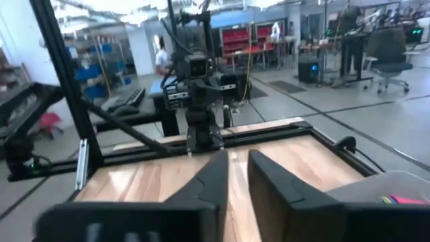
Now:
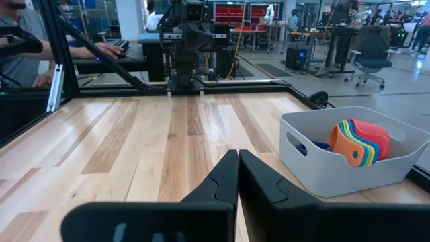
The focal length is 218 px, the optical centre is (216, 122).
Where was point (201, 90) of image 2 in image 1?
[221, 146]
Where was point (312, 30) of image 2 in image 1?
[321, 42]
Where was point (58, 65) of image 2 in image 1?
[82, 140]
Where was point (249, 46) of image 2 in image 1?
[259, 64]
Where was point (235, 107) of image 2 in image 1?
hidden
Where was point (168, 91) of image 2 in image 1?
[189, 151]
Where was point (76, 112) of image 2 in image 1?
[103, 186]
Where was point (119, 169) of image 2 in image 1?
out of view
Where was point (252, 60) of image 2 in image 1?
[265, 79]
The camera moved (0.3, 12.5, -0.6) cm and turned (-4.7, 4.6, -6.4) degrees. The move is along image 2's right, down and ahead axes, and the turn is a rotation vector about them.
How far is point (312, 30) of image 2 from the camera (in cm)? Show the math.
In image 1: (321, 42)
Lens distortion: small
Without the rotation = (321, 42) rotated by (4.7, -4.6, 6.4) degrees = (312, 36)
Disparity in y = 36 - 30 = 6 px, too small to triangulate
Depth ≈ 429.2 cm
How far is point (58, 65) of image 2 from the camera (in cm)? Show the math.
In image 1: (82, 140)
Lens distortion: small
Without the rotation = (82, 140) rotated by (4.7, -4.6, 6.4) degrees = (56, 106)
Disparity in y = 106 - 65 = 41 px
Pixels from centre = 106 - 122 = -16 px
Depth = (focal length * move down - pixels from centre * move ahead) / disparity = (218 * 12.5 - (-16) * (-0.6)) / 41 = (2725 - 9.6) / 41 = 2715.4 / 41 = 66.2 cm
